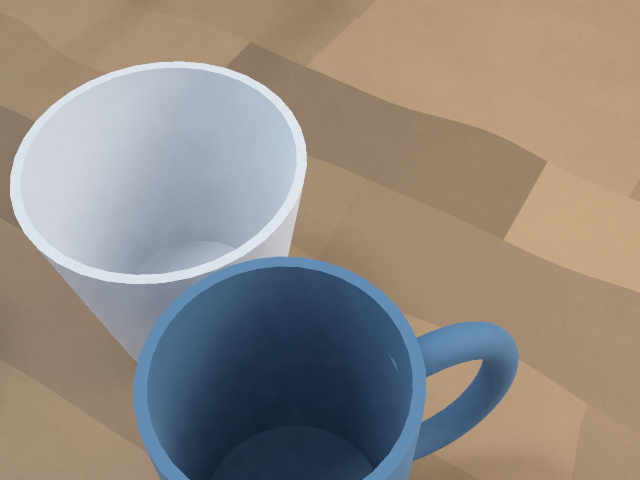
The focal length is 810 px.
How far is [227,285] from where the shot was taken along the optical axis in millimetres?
199

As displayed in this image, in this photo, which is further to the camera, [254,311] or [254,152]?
[254,152]

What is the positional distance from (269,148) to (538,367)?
0.410 ft

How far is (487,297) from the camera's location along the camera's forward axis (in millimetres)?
311

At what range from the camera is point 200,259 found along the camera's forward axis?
31.7 centimetres

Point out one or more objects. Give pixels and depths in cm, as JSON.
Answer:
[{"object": "cup", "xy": [158, 186], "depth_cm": 30.0}]

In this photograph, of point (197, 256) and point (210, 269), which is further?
point (197, 256)

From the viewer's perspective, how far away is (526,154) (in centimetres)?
35.4

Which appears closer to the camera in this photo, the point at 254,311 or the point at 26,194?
the point at 254,311

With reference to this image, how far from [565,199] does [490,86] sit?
0.072 meters

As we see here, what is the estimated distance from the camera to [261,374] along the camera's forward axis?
0.796 ft

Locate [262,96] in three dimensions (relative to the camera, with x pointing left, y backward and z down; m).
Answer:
(0.018, -0.260, -0.046)

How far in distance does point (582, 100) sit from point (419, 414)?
0.244m

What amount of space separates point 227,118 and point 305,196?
2.87 inches

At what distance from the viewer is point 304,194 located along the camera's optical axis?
342mm

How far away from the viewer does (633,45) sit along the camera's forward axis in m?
0.396

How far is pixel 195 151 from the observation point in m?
0.291

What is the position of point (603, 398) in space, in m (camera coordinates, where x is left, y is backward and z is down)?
(-0.100, -0.286, 0.056)
